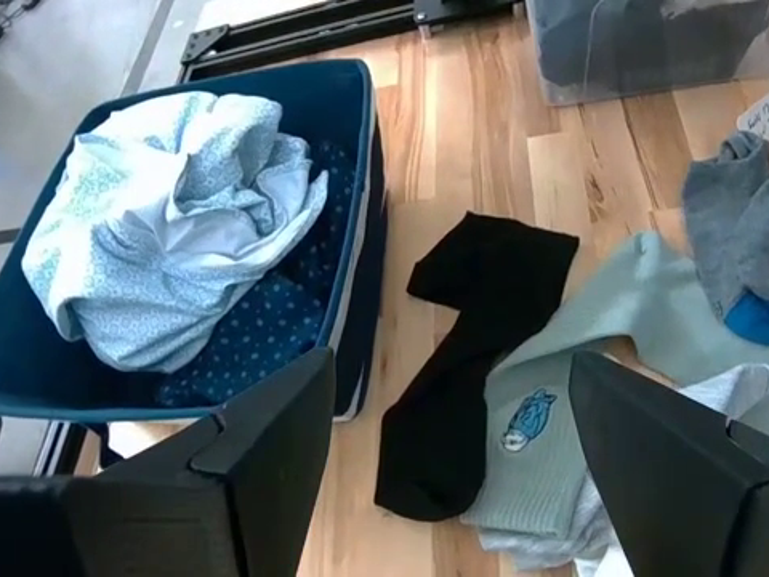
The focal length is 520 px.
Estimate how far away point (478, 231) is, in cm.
43.1
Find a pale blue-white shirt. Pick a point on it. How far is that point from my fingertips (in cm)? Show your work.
Where the fingertips would meet: at (457, 384), depth ~ 11.0 cm
Pale blue-white shirt: at (181, 209), depth ~ 33.9 cm
Ahead = object depth - fingertip depth = 33.9 - 11.0 = 22.9 cm
Right of the fingertips ~ -15.9 cm
Down from the fingertips ~ -7.5 cm
Straight-line distance = sqrt(ahead**2 + right**2 + down**2) = sqrt(22.9**2 + (-15.9)**2 + (-7.5)**2) = 28.9 cm
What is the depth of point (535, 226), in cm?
44.4
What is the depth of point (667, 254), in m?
0.39
